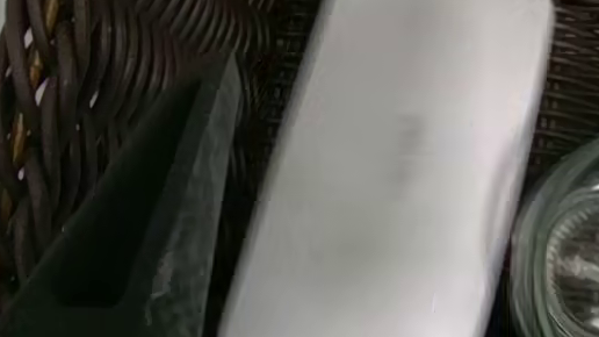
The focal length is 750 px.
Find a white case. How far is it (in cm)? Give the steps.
Location: (399, 180)
Edge pixels: (276, 147), (513, 218)
Size in pixels = √((513 - 276)² + (218 - 147)²) = 247 px
Actual size ≈ 6.6 cm
Distance = focal length × actual size / size in pixels = 750 × 6.6 / 247 = 20.0 cm
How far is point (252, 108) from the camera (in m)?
0.227
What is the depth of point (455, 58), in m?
0.208
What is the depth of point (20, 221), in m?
0.129
